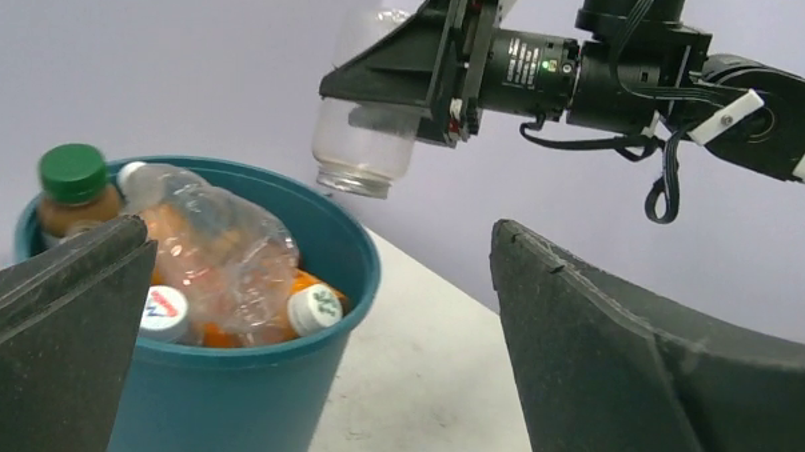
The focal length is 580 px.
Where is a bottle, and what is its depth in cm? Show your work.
Position in the image: (79, 195)
Opposite edges: (52, 150), (82, 221)
Size in pixels = √((82 − 52)² + (221 − 150)²) = 77 px
True size ≈ 4.8 cm
Depth = focal length × true size / size in pixels = 580 × 4.8 / 77 = 36.2 cm
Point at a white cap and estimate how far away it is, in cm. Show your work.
Position in the image: (314, 310)
Opposite edges: (290, 321), (337, 297)
Size in pixels = √((337 − 290)² + (321 − 297)²) = 53 px
True size ≈ 3.1 cm
Depth = focal length × true size / size in pixels = 580 × 3.1 / 53 = 33.9 cm
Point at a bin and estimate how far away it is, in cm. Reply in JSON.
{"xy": [220, 406], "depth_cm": 31.7}
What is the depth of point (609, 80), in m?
0.352
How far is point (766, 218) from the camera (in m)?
0.685
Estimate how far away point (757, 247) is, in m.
0.695
